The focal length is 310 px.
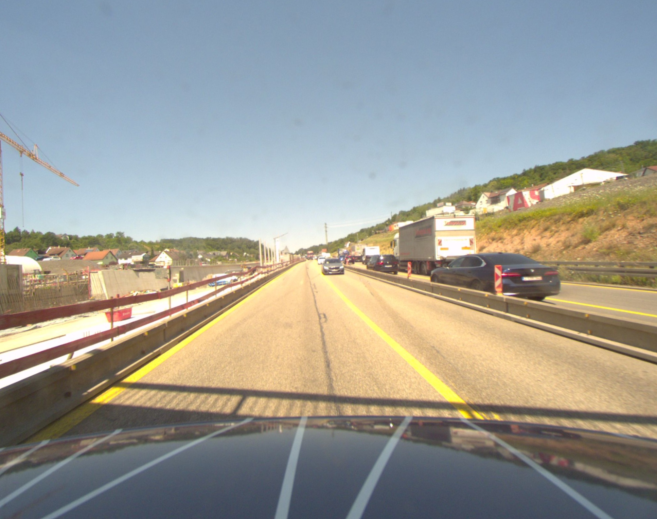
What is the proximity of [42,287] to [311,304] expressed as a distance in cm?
4043

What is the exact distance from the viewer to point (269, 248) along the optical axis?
53.1m

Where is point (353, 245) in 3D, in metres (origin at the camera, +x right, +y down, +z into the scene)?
(5.33, -3.15, 71.62)

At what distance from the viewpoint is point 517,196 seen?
4719 cm

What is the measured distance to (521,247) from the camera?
87.7 ft

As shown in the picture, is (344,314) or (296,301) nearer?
(344,314)

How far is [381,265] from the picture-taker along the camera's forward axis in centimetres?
2330

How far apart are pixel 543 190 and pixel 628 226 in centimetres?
3202

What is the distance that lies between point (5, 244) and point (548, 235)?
216 feet

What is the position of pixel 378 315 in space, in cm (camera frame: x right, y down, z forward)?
(134, 156, 877)

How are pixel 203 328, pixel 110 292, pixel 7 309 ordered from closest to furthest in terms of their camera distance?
pixel 203 328 < pixel 7 309 < pixel 110 292

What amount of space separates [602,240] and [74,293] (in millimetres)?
53424

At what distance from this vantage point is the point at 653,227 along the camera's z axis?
1762cm

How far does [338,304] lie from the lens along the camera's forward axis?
35.8 ft

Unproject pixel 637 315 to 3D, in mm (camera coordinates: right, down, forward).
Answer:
(7289, 1339, 7976)

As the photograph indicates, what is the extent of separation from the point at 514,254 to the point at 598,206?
599 centimetres

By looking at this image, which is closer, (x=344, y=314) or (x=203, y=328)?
(x=203, y=328)

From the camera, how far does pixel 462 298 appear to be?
29.8ft

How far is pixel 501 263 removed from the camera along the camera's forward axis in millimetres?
7592

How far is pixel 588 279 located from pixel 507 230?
18.8m

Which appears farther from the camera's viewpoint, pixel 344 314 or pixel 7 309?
pixel 7 309

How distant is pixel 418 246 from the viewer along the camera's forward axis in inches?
902

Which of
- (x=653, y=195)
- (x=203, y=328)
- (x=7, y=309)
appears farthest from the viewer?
(x=7, y=309)
